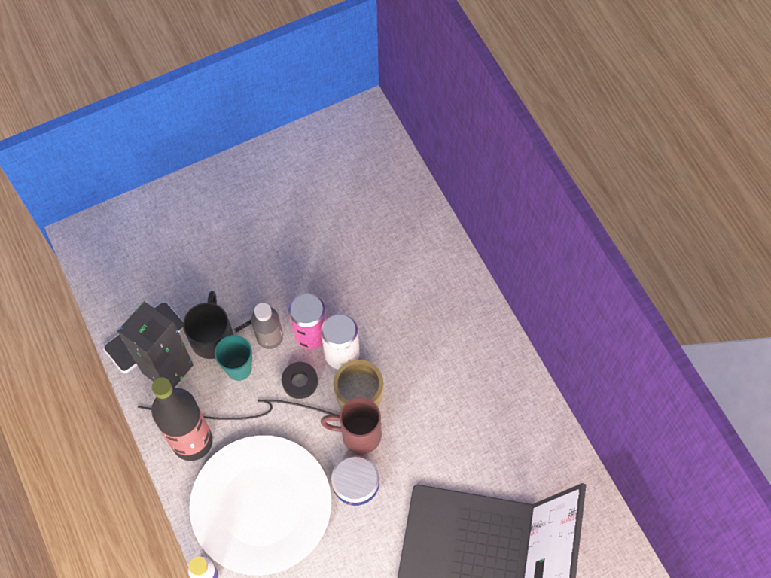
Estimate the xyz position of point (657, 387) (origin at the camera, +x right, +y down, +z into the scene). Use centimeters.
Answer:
(39.3, 14.2, 167.3)

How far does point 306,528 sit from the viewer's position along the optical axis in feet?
6.686

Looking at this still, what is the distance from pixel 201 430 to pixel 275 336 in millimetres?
239

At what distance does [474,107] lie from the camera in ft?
6.240

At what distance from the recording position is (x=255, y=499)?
206.6cm

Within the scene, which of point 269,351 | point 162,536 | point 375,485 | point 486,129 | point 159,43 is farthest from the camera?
point 159,43

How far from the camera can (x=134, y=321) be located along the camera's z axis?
1.982m

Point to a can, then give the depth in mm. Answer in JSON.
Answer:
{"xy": [307, 320], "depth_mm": 2078}

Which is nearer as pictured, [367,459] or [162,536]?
[367,459]

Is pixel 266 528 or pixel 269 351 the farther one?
pixel 269 351

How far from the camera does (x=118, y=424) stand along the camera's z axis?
2966 millimetres

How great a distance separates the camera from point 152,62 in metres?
3.417

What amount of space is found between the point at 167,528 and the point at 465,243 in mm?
1132

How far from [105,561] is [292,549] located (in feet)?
3.211

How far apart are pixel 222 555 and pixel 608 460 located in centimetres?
69.7

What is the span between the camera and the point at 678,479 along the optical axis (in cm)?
175.9

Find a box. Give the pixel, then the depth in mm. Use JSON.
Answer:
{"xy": [156, 345], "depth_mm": 1973}

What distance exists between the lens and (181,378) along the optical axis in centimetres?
216.1

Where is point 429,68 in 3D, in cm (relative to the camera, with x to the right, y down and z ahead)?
(7.8, -38.9, 204.2)
